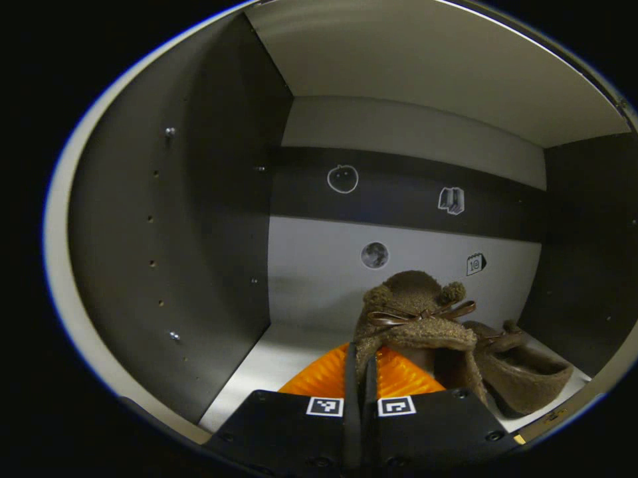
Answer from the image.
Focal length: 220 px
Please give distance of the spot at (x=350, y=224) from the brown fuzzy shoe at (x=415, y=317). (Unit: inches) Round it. 8in
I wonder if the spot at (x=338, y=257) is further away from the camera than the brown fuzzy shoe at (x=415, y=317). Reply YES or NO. YES
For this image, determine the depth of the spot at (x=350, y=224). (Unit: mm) 294mm
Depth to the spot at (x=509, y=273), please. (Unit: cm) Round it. 25cm
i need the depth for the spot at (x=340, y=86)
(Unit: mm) 237mm
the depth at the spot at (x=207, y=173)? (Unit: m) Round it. 0.15m
